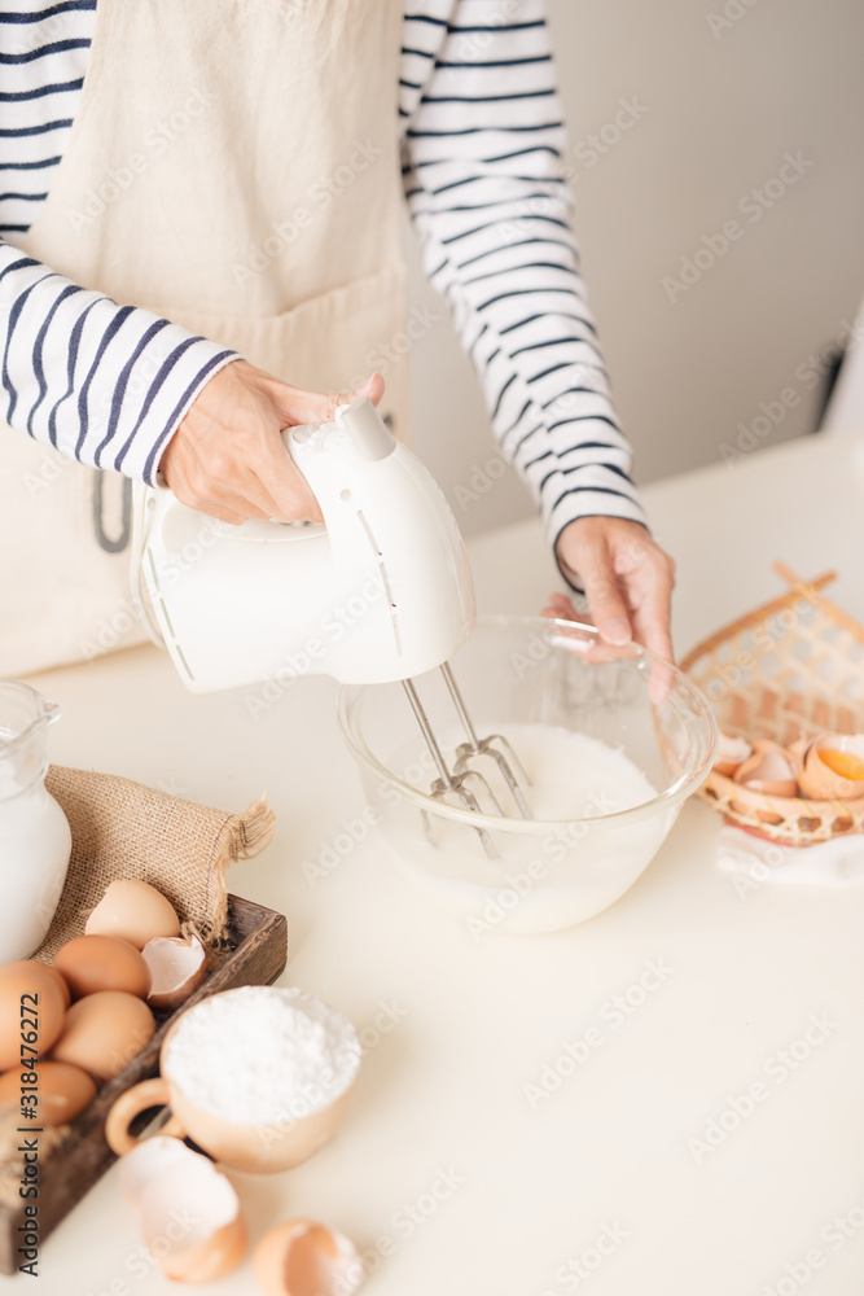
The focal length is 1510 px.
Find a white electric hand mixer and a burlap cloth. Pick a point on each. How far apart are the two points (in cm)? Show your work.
White electric hand mixer: at (328, 590), depth ~ 76.0 cm
Burlap cloth: at (148, 850), depth ~ 81.1 cm
Difference across the image ~ 17.0 cm
Depth difference = 81.1 - 76.0 = 5.1 cm
Straight-line distance = sqrt(difference across the image**2 + depth difference**2) = sqrt(17.0**2 + 5.1**2) = 17.7 cm
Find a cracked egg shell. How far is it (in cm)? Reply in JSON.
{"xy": [184, 1209], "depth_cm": 67.7}
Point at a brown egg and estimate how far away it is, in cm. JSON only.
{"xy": [104, 1032], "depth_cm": 71.0}
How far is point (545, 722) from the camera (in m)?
0.97
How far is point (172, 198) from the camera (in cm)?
92.6
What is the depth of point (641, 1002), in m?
0.81
